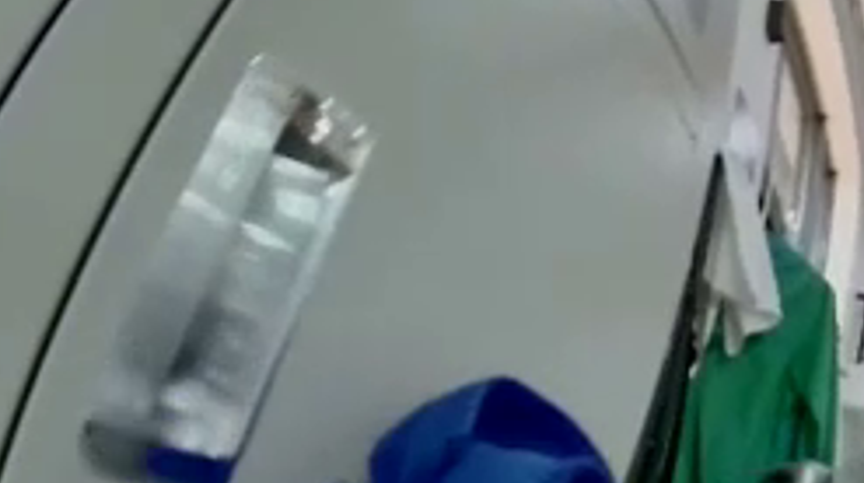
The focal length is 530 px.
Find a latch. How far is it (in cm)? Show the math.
Location: (232, 274)
Endpoints: (153, 252), (298, 314)
Size in the image = √((298 - 153)² + (314 - 252)²) = 158 px
Real size ≈ 4.1 cm
Distance = focal length × real size / size in the image = 530 × 4.1 / 158 = 13.8 cm
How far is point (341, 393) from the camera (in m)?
0.157
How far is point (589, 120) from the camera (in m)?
0.220
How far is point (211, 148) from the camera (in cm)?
12.3
